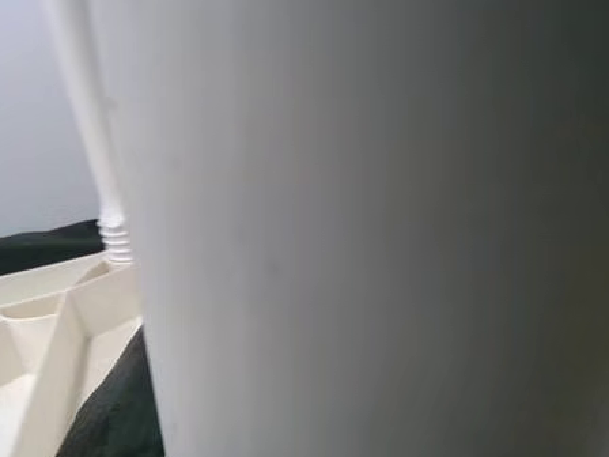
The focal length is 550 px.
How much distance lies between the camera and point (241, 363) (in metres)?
0.053

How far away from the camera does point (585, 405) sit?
0.056 meters

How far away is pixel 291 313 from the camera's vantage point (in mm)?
50

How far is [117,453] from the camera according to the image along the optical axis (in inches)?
2.42

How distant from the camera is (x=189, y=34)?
0.043 metres

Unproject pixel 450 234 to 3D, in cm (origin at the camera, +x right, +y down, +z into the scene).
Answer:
(1.2, 0.1, 4.5)

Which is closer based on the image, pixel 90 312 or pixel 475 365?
pixel 475 365

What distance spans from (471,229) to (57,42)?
1.053ft

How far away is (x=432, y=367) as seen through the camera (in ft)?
0.166

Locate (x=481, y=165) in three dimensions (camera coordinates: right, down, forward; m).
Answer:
(0.014, -0.005, 0.043)

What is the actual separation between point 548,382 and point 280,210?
31 mm

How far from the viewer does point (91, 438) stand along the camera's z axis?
63 mm

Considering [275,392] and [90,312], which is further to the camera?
[90,312]

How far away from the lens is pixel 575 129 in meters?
0.043

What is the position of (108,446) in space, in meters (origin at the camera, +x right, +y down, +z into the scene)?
(-0.023, 0.025, 0.062)

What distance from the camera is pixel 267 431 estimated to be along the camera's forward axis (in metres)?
0.056

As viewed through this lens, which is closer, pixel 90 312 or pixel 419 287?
pixel 419 287

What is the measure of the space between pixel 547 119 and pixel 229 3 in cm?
2.6
